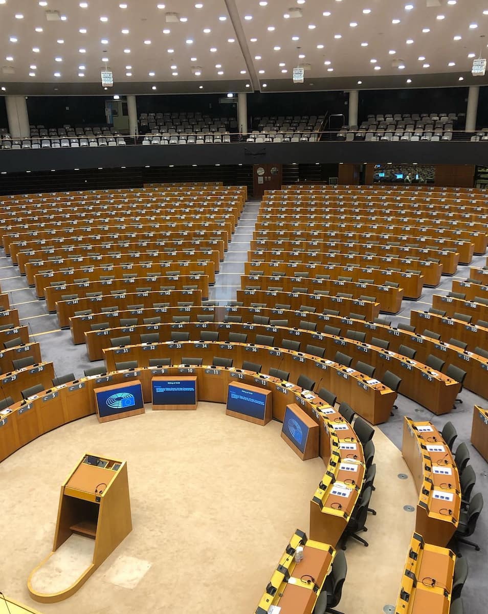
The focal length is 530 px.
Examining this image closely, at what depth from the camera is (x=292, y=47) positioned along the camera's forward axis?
52.7 feet

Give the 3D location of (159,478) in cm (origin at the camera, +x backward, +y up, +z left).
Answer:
(-789, -257, 127)

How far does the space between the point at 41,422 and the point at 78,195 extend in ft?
47.5

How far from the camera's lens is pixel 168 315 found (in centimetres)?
1293

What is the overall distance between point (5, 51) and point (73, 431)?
12797mm

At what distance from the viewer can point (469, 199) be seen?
61.9ft

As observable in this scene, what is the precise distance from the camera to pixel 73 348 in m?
12.4

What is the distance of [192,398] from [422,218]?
1154 cm

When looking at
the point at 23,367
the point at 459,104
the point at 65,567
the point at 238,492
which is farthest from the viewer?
the point at 459,104

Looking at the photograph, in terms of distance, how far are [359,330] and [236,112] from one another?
18.3 meters

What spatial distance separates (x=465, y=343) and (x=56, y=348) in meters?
8.98

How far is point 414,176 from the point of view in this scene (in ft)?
79.3

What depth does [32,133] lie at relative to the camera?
23641 mm

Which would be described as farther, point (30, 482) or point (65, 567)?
point (30, 482)

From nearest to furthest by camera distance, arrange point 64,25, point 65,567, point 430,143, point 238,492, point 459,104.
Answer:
point 65,567 < point 238,492 < point 64,25 < point 430,143 < point 459,104

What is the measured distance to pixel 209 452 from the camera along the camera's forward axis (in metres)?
8.55

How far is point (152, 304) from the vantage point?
13695 mm

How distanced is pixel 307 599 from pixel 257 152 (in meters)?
19.3

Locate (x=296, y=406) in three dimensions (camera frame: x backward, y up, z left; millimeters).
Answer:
(-8688, -1644, -866)

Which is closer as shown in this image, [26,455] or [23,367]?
[26,455]

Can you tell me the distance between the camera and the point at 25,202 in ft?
68.0

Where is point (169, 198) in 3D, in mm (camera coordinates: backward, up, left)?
(-20828, 4286, 2969)

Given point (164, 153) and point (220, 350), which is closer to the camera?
point (220, 350)
